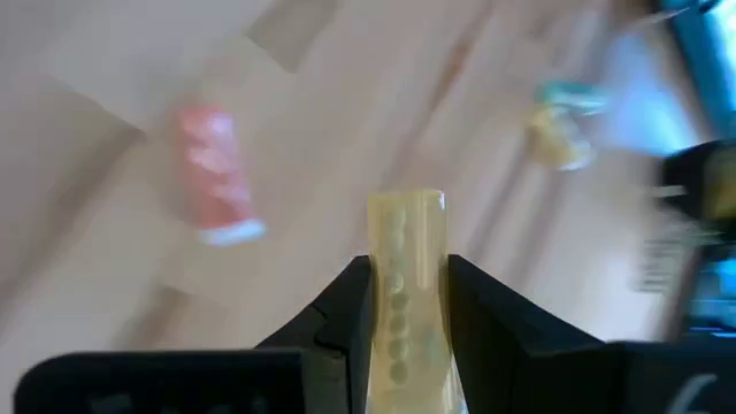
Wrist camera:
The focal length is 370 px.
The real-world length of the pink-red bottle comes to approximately 3 in.
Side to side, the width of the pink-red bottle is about 1 in.
